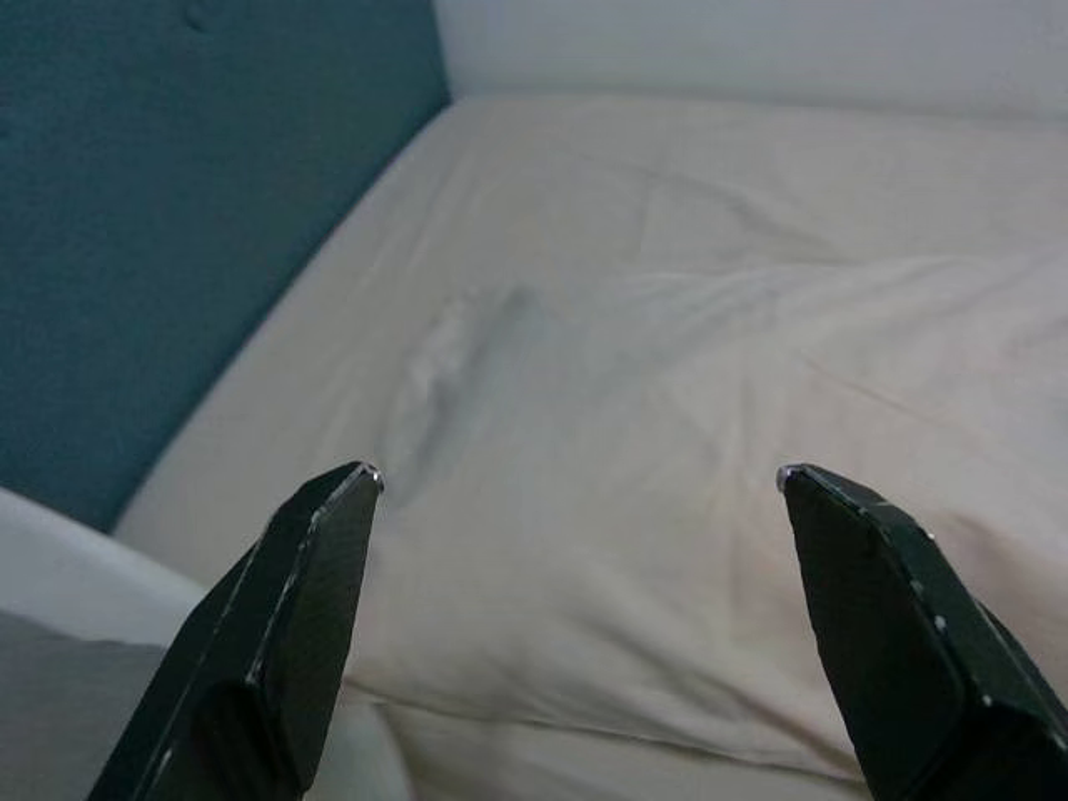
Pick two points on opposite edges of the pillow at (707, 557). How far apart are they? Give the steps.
Real span: about 27.6 cm
Opposite edges: (707, 277), (707, 750)
Span in the image = 750 - 277 = 473 px
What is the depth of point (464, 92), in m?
1.007
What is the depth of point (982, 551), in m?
0.271
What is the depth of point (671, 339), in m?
0.396
